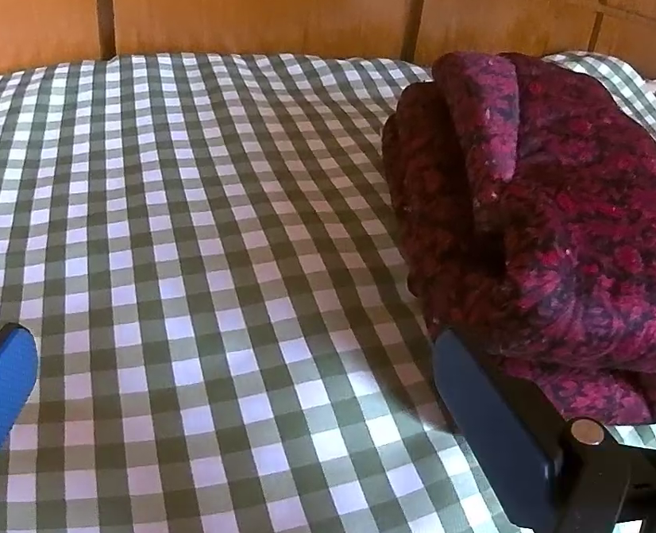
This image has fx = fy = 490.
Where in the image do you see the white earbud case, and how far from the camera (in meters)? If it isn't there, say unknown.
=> unknown
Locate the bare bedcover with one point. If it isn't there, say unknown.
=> [77, 220]
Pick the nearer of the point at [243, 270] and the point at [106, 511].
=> The point at [106, 511]
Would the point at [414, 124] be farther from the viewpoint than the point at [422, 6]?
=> No
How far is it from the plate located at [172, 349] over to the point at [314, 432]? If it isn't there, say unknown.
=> unknown
